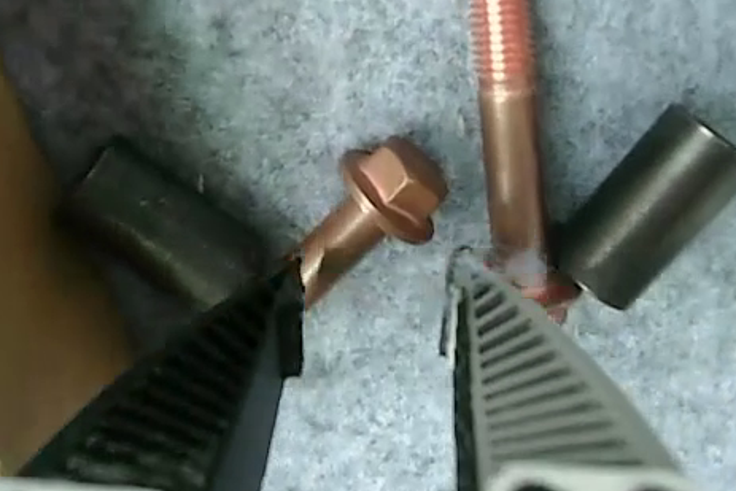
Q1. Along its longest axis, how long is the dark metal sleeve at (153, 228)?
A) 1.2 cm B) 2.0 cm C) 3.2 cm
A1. C)

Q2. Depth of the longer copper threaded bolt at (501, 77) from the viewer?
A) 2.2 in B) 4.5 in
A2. B)

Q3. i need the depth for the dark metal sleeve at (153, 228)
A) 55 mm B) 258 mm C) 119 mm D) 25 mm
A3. C)

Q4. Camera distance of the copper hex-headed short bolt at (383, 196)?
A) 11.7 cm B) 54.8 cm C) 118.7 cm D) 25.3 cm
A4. A)

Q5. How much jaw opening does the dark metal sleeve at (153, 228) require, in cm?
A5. 1.6 cm

